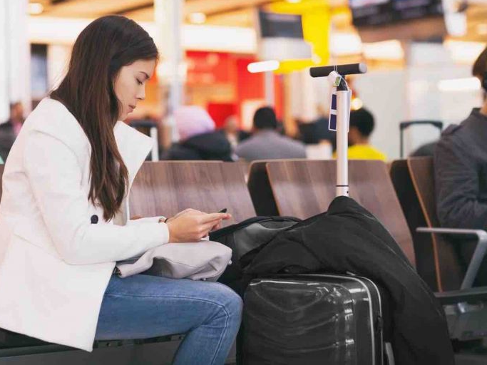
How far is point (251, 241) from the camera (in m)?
2.680
